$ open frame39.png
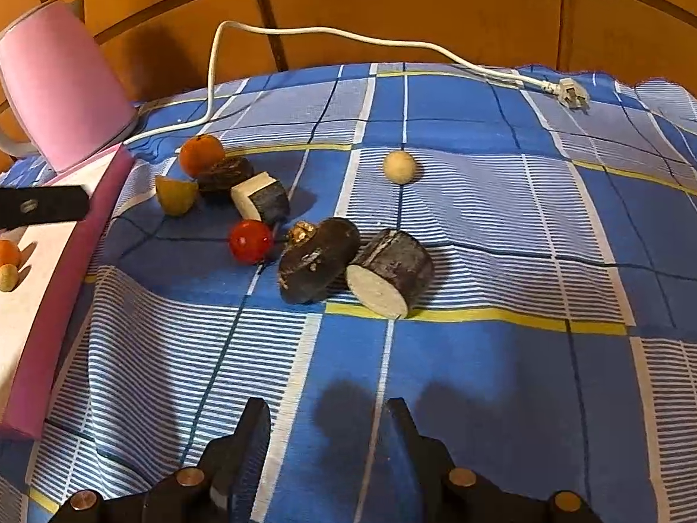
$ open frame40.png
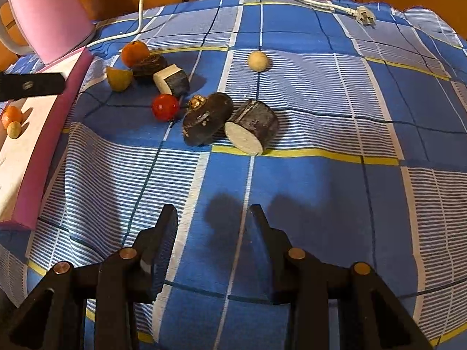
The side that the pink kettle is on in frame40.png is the left.
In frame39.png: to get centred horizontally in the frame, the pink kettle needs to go right.
